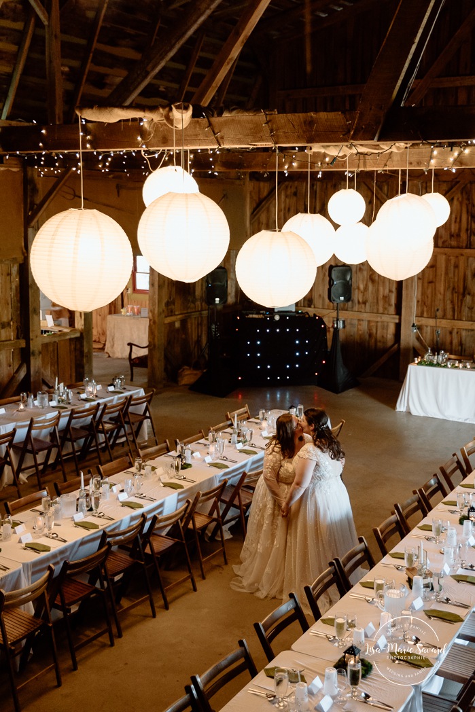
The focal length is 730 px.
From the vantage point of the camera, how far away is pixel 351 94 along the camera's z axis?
13117mm

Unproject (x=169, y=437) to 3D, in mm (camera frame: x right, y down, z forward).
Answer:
(-930, 1111, 9992)

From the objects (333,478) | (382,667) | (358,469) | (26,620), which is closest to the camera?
(382,667)

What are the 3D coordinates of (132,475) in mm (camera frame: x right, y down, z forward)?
(-943, 1080, 6578)

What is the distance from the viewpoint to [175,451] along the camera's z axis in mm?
7207

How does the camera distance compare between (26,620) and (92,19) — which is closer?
(26,620)

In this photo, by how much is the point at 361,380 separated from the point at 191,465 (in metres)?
7.57

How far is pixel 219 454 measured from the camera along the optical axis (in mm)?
7125

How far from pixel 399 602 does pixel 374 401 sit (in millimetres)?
8308

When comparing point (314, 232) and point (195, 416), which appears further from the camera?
point (195, 416)

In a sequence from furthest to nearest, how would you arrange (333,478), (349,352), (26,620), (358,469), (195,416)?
1. (349,352)
2. (195,416)
3. (358,469)
4. (333,478)
5. (26,620)

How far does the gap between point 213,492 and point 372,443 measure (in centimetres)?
441

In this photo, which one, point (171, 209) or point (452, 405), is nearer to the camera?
point (171, 209)

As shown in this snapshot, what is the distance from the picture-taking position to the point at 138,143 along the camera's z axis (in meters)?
7.24

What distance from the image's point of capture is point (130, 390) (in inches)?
384

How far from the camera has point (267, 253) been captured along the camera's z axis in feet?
15.7

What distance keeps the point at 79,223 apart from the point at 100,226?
124 mm

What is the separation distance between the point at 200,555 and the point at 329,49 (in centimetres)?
1027

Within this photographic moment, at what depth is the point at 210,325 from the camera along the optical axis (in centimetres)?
1311

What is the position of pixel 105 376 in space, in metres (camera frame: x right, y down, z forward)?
(-2.46, 0.37, 13.64)

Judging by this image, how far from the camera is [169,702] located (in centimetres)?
462

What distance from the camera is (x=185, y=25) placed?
26.5 ft

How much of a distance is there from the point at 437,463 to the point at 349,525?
3.64m
